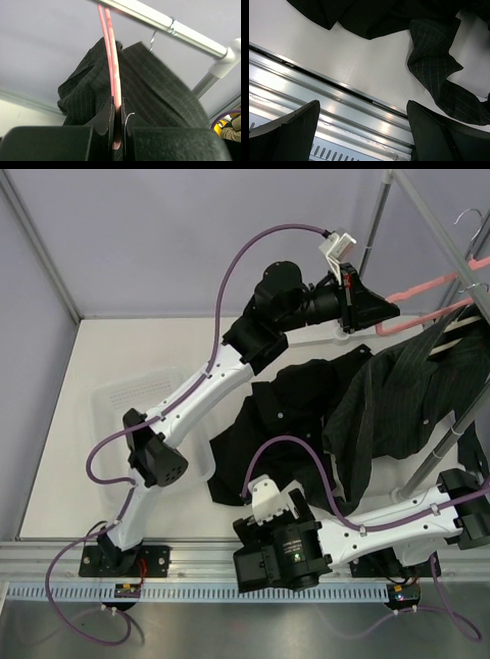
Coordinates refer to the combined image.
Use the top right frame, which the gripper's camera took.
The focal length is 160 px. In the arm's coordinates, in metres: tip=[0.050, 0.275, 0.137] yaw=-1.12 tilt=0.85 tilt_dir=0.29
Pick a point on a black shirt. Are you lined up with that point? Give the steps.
Black shirt: at (355, 6)
Where the gripper would land if it went straight down: (350, 92)
Error right in the picture ≈ 0.002 m
Error up in the picture ≈ 0.127 m
Picture right, in the arm's axes = (cos(yaw), sin(yaw)) = (cos(-1.12), sin(-1.12)) = (0.436, -0.900)
Picture up, in the arm's axes = (-sin(yaw), cos(yaw)) = (0.900, 0.436)
Move = error right × picture right + error up × picture up = 0.002 × (0.436, -0.900) + 0.127 × (0.900, 0.436) = (0.115, 0.054) m
Target = tip + move = (0.050, 0.275) + (0.115, 0.054) = (0.165, 0.329) m
Distance to move = √(0.115² + 0.054²) = 0.127 m
Lined up (within 0.02 m)? 0.127 ≥ 0.02, so no
